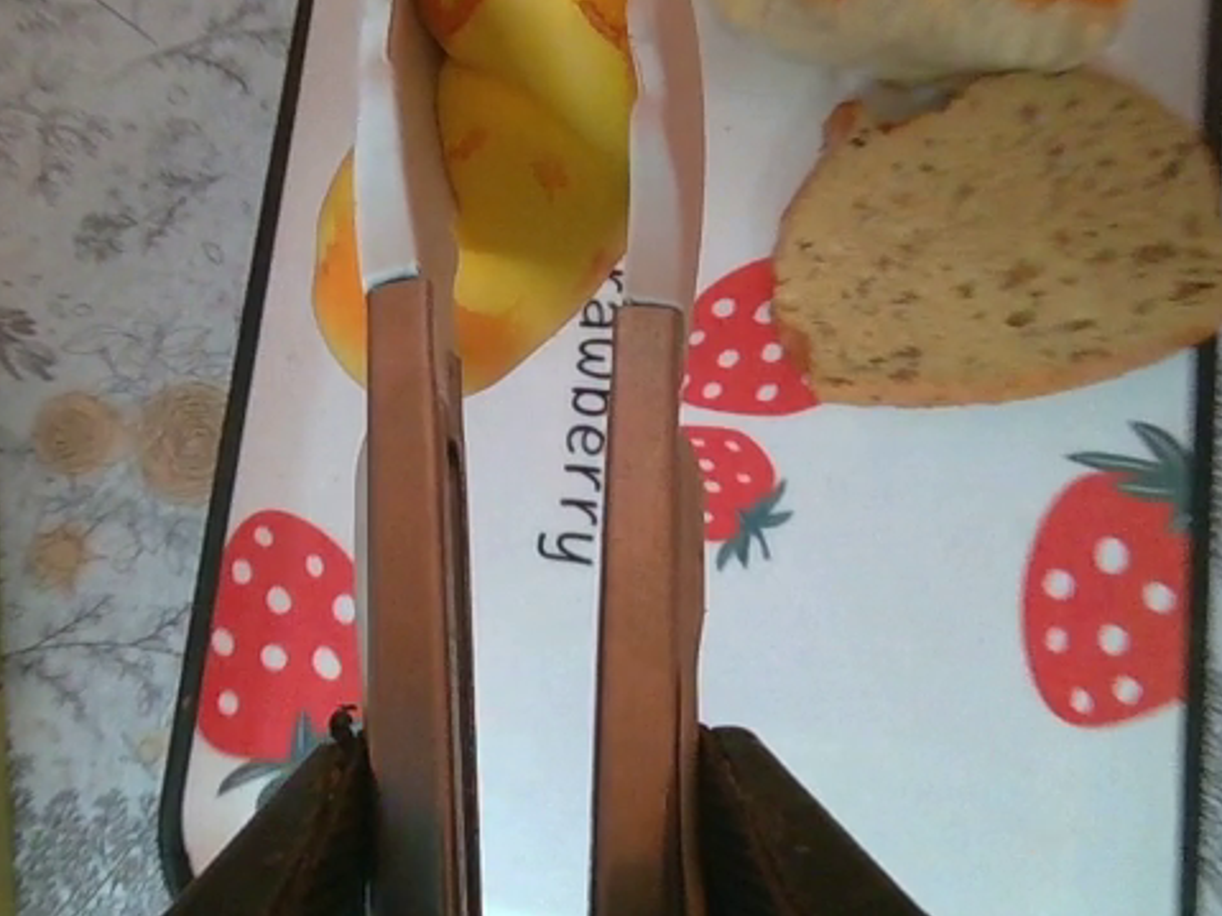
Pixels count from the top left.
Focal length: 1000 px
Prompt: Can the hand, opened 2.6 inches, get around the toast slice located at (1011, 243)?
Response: No

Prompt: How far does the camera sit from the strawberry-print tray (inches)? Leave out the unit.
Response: 10.5

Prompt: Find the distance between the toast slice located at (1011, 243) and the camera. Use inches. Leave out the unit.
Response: 10.0

